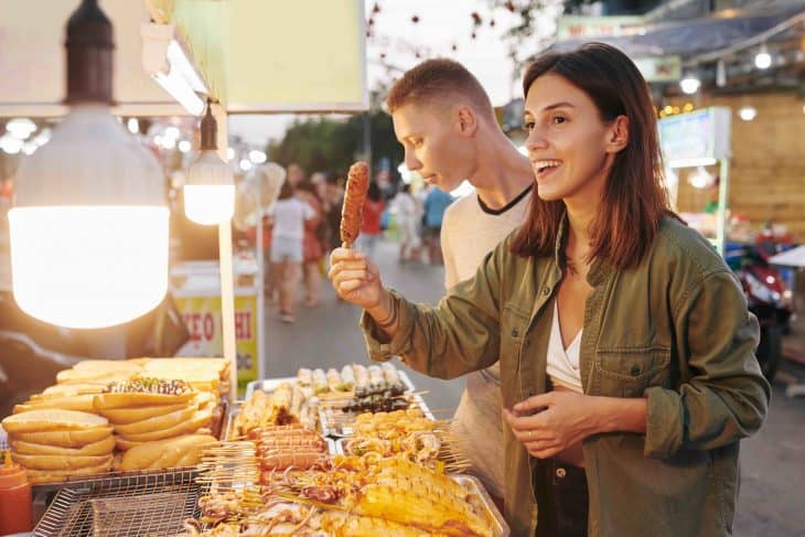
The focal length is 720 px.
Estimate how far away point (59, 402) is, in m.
3.170
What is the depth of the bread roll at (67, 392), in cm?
338.5
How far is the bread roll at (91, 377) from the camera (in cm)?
371.7
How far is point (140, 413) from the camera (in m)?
3.113
